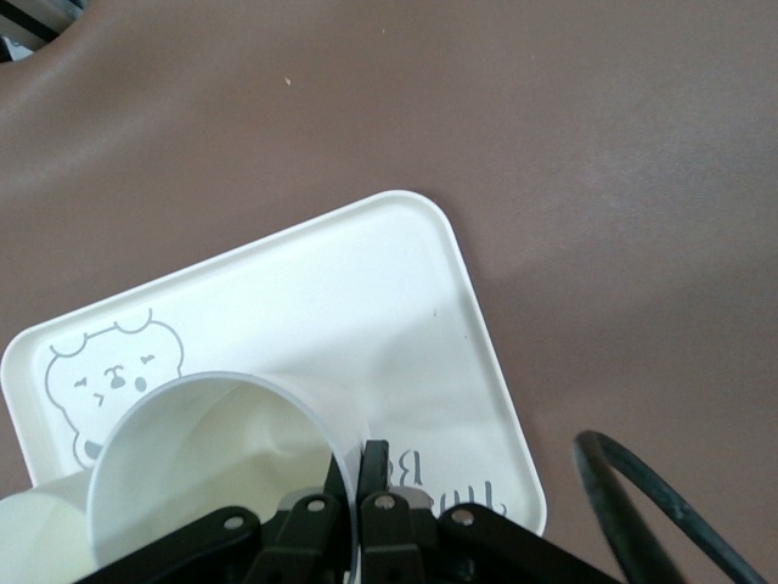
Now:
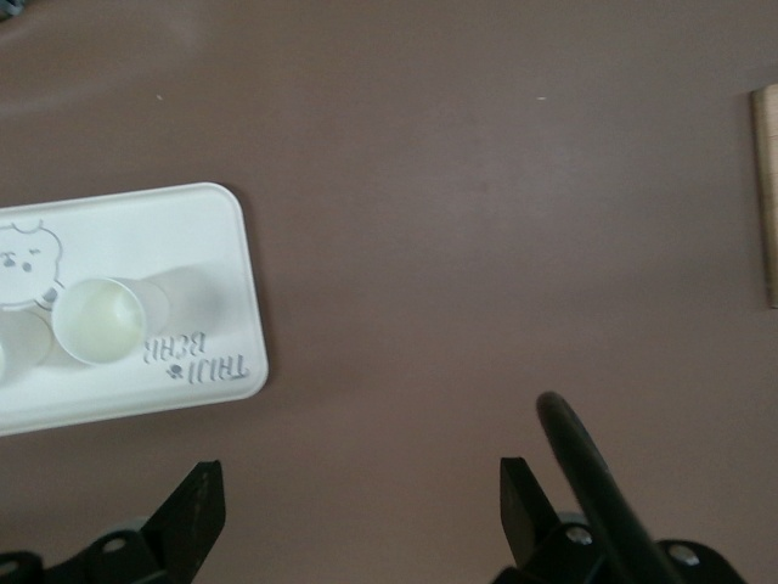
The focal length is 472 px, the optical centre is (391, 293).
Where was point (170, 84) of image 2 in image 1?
[305, 56]
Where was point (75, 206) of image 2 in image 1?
[194, 275]
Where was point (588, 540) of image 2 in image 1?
on the gripper
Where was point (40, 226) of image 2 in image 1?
[150, 319]
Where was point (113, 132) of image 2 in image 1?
[233, 150]
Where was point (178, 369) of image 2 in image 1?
hidden
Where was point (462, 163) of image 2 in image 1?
out of view
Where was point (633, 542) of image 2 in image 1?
on the gripper
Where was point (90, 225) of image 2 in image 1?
[218, 301]
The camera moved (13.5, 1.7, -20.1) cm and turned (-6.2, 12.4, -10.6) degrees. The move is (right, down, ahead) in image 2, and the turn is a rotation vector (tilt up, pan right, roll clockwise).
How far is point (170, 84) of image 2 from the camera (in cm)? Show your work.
Same point in image 1: (305, 56)
Lens distortion: small
Without the rotation = (305, 56) rotated by (6.2, -12.4, 10.6) degrees = (242, -52)
Parallax in y = -52 - 84 = -136 px
Pixels from centre = -52 - 293 = -345 px
Depth = (focal length × move down - pixels from centre × move ahead) / parallax = (472 × 1.7 - (-345) × (-20.1)) / (-136) = (802.4 - 6934.5) / (-136) = -6132.1 / (-136) = 45.1 cm
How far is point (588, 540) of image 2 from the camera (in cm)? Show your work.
Same point in image 1: it moves with the camera, so can't triangulate
Estimated depth ≈ 10.0 cm
